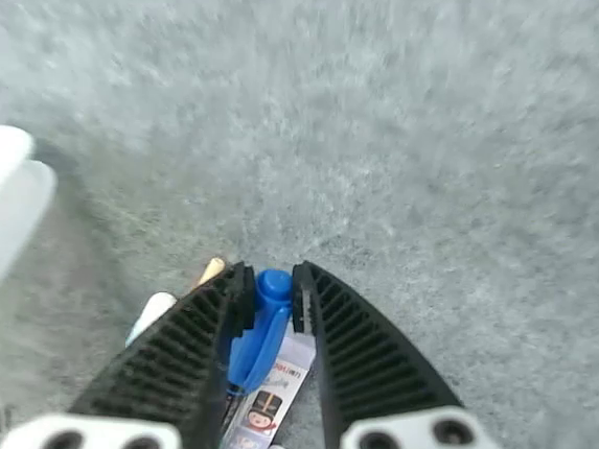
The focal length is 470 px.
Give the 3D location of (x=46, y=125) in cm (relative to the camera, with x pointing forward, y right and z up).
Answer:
(17.2, -9.1, 3.6)

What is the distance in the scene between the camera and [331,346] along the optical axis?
0.102m

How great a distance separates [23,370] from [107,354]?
3.7 centimetres

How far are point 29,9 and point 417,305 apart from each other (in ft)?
0.572

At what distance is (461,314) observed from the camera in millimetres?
183

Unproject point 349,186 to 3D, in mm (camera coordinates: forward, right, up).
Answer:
(172, 18, 14)

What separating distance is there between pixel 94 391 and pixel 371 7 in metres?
0.138

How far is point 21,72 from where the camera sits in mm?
168

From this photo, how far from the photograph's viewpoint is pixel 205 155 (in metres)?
0.172

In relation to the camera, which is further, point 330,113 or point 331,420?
point 330,113

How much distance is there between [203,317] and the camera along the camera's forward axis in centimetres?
10.7

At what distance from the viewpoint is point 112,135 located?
17.2cm

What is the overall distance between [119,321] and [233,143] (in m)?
0.086

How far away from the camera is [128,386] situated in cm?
8.6

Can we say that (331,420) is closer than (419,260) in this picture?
Yes

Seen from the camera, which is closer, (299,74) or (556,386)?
(299,74)

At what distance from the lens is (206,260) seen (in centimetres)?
18.3

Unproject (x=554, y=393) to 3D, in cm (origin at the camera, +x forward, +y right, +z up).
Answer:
(18.9, 10.1, -6.7)

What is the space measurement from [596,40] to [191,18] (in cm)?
13.6

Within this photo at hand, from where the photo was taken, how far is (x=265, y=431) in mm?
183

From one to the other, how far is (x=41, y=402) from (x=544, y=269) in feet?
0.688

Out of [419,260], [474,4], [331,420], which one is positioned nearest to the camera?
[331,420]

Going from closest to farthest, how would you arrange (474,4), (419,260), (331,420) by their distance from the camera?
(331,420)
(474,4)
(419,260)
